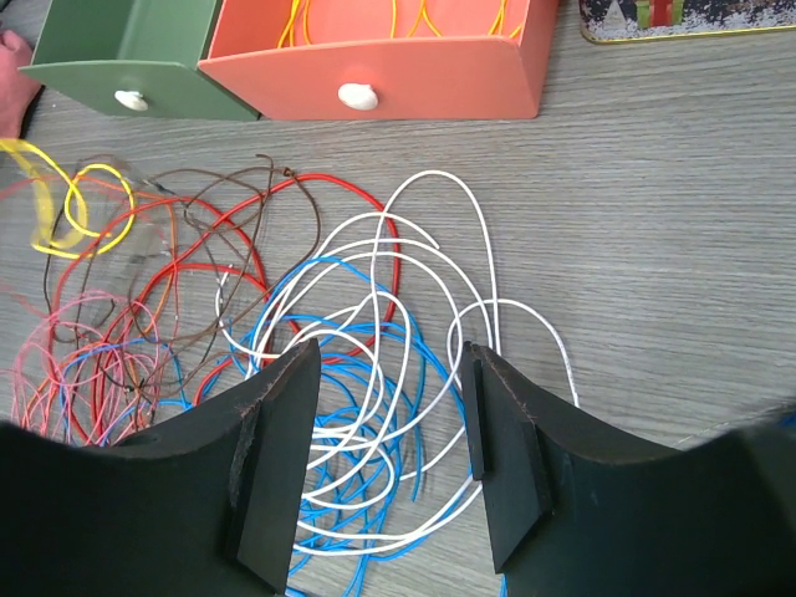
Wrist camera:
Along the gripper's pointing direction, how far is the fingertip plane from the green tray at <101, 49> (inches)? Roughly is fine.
Approx. 13 in.
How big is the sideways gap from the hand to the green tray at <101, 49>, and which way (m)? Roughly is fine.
Left 0.25 m.
